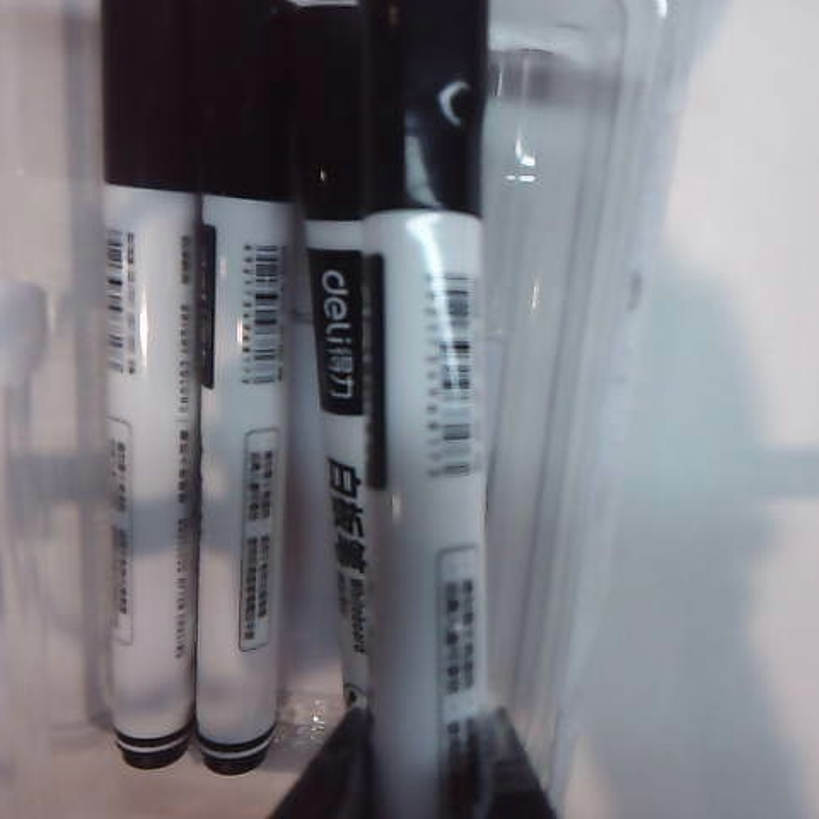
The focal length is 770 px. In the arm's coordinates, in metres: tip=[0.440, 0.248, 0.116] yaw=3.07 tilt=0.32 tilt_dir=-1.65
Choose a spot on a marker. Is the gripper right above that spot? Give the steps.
Marker: at (149, 123)
Going straight down, the gripper lands at: (425, 709)
Offset right in the image ~ -0.048 m
Offset up in the image ~ 0.073 m
Image right, in the arm's axes = (cos(yaw), sin(yaw)) = (cos(3.07), sin(3.07)) = (-0.997, 0.072)
Image up, in the arm's axes = (-sin(yaw), cos(yaw)) = (-0.072, -0.997)
Move = offset right * image right + offset up * image up = -0.048 * (-0.997, 0.072) + 0.073 * (-0.072, -0.997) = (0.043, -0.076) m
Goal = tip + move = (0.440, 0.248) + (0.043, -0.076) = (0.483, 0.172) m
Distance to move = sqrt(0.043**2 + (-0.076)**2) = 0.087 m
Lined up (within 0.02 m)? 0.087 >= 0.02, so no
